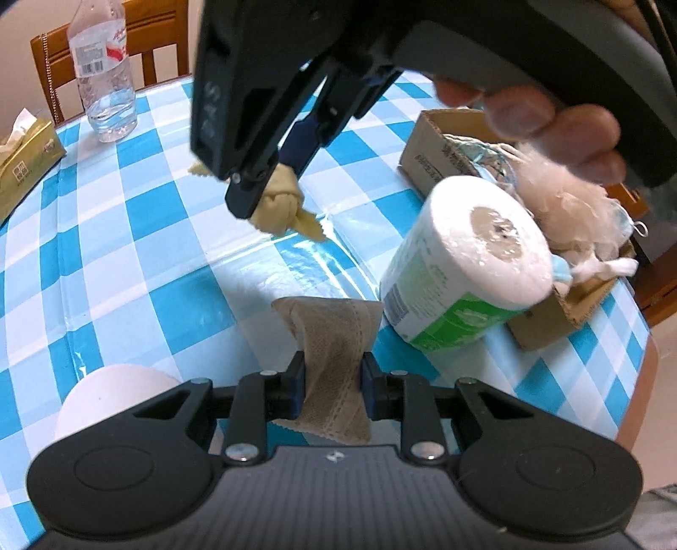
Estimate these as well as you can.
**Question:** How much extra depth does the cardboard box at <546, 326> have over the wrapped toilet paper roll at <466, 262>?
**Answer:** ~6.1 centimetres

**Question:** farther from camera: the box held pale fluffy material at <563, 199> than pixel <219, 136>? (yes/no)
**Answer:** yes

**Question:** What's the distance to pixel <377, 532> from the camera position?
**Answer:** ~3.8 centimetres

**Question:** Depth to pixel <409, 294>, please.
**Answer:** ~21.1 centimetres

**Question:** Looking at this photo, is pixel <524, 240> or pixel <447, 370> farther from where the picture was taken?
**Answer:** pixel <447, 370>

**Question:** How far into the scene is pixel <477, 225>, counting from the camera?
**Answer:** ~17.9 centimetres

